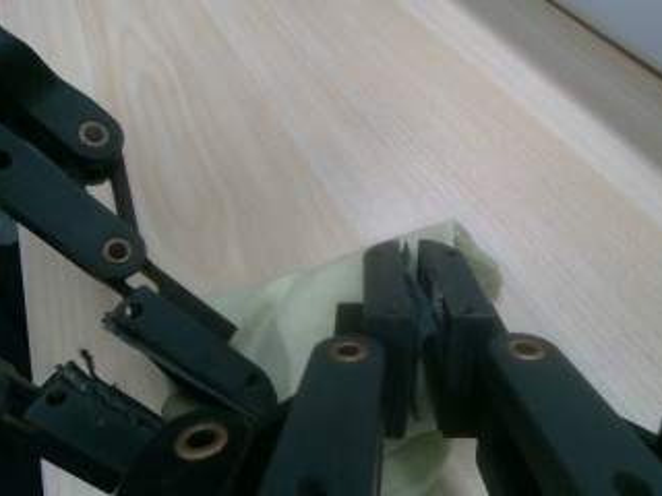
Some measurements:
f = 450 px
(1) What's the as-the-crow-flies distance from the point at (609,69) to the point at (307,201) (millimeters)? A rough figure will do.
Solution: 129 millimeters
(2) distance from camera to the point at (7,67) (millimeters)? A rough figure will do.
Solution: 80 millimeters
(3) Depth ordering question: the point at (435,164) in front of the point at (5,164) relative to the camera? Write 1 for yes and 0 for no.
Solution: 0
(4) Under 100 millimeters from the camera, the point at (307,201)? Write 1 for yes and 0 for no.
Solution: 0
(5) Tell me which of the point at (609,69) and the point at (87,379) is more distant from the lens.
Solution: The point at (609,69)
